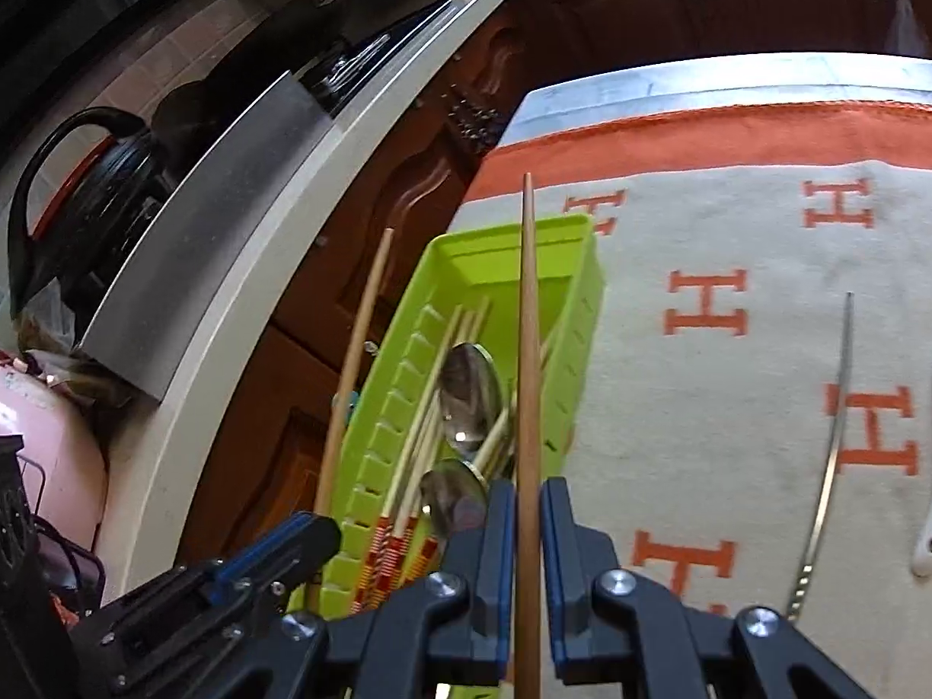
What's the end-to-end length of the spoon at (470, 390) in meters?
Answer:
0.060 m
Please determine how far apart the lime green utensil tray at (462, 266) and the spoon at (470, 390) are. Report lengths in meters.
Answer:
0.107 m
